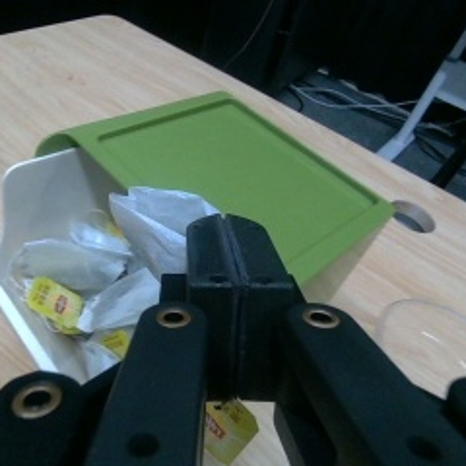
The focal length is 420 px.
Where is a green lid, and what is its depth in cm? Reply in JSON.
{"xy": [197, 146], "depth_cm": 24.0}
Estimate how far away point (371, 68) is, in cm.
201.4
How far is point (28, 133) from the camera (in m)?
0.433
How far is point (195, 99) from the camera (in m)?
0.269
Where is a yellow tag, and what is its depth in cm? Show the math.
Location: (53, 299)
Edges: (30, 289), (77, 317)
Size in pixels = sqrt((77 - 30)**2 + (317 - 289)**2) = 55 px
Physical size ~ 3.2 cm
Depth = focal length * physical size / size in pixels = 420 * 3.2 / 55 = 24.4 cm
